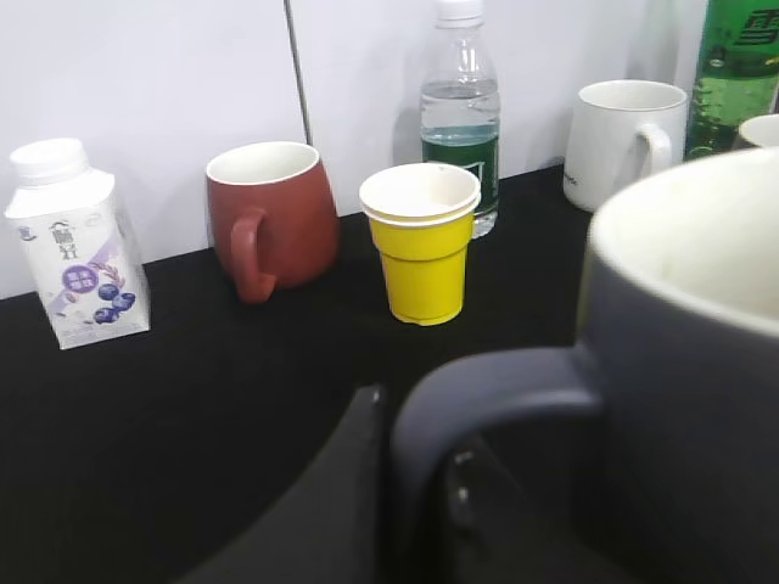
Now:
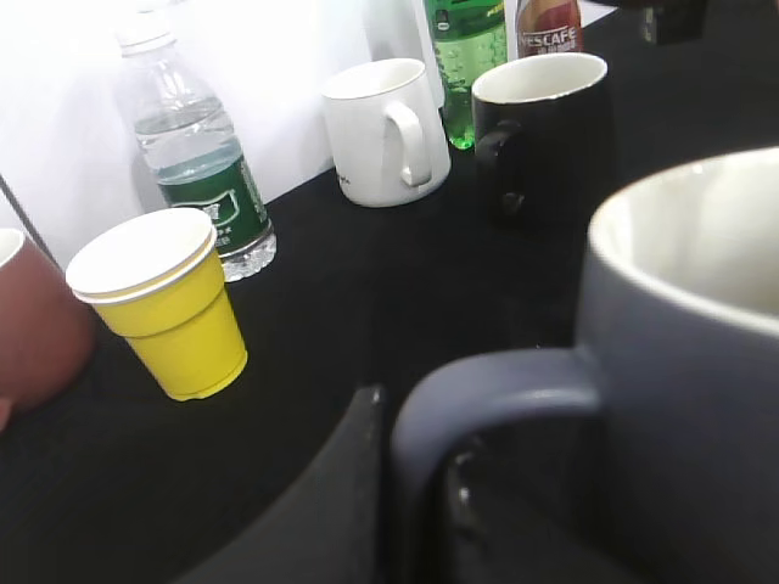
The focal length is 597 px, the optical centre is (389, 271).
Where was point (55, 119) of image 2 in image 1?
[357, 66]
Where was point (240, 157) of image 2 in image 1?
[496, 137]
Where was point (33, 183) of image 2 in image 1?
[324, 113]
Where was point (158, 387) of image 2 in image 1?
[387, 304]
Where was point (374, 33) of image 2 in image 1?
[634, 53]
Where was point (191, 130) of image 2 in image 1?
[466, 104]
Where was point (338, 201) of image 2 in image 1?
[558, 197]
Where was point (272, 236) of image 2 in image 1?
[494, 212]
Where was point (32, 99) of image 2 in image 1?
[347, 45]
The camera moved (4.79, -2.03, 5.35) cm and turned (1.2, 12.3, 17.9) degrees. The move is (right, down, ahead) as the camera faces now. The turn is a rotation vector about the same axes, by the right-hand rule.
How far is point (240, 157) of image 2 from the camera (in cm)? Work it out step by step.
In image 1: (496, 137)
Lens distortion: small
With the camera's turn undone = (496, 137) rotated by (-1.2, -12.3, -17.9) degrees = (325, 145)
Disparity in x = 325 - 240 = 85 px
Pixels from centre = 325 - 389 = -64 px
Depth = (focal length · move right - pixels from centre · move ahead) / disparity = (597 · 4.79 - (-64) · 5.35) / 85 = (2859.63 - (-342.4)) / 85 = 3202.03 / 85 = 37.7 cm
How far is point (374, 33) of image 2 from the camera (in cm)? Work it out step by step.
In image 1: (634, 53)
Lens distortion: small
With the camera's turn undone = (634, 53) rotated by (-1.2, -12.3, -17.9) degrees = (424, 35)
Disparity in x = 424 - 374 = 50 px
Pixels from centre = 424 - 389 = 35 px
Depth = (focal length · move right - pixels from centre · move ahead) / disparity = (597 · 4.79 - 35 · 5.35) / 50 = (2859.63 - 187.25) / 50 = 2672.38 / 50 = 53.4 cm
